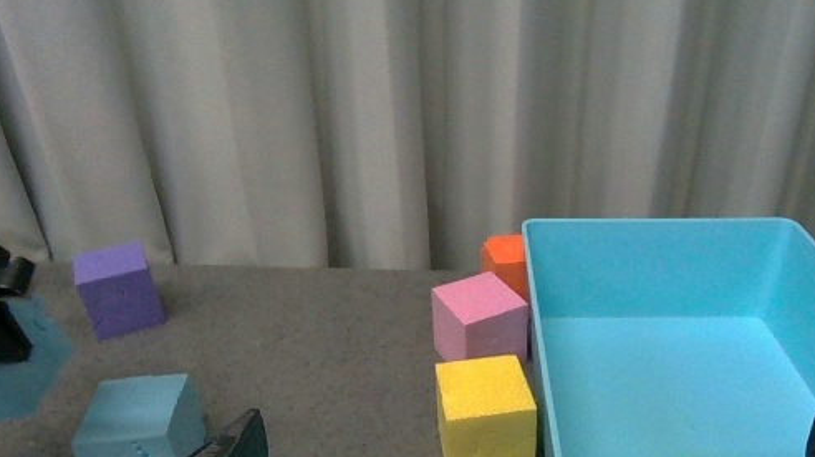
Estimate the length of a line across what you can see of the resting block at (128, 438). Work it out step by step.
Real size ≈ 8.6 cm
Opposite edges: (74, 451), (205, 420)
Size in pixels = √((205 - 74)² + (451 - 420)²) = 135 px
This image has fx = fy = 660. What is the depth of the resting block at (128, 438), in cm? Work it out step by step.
Distance = focal length × real size / size in pixels = 660 × 8.6 / 135 = 42.0 cm
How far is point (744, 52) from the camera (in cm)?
63.9
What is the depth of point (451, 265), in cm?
76.1
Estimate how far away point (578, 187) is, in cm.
72.4
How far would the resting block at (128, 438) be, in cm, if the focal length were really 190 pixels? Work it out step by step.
Distance = focal length × real size / size in pixels = 190 × 8.6 / 135 = 12.1 cm
